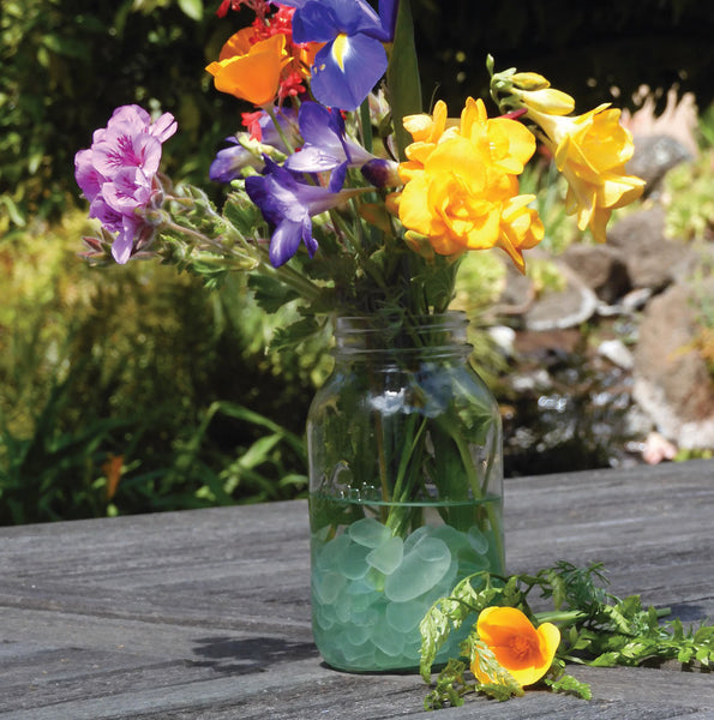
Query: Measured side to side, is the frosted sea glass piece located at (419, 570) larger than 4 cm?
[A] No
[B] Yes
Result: A
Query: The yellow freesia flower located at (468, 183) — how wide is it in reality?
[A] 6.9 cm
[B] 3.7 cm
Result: A
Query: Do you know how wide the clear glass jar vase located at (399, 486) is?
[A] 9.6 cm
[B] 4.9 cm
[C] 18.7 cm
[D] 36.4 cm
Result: A
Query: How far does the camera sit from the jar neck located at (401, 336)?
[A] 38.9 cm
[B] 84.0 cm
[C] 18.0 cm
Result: B
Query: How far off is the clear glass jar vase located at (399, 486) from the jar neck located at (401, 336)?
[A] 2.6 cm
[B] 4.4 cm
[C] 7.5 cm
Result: C
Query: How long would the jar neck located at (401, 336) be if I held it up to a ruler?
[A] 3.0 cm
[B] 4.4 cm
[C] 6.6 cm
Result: C
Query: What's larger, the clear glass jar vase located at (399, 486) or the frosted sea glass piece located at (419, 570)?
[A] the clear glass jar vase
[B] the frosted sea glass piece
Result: A
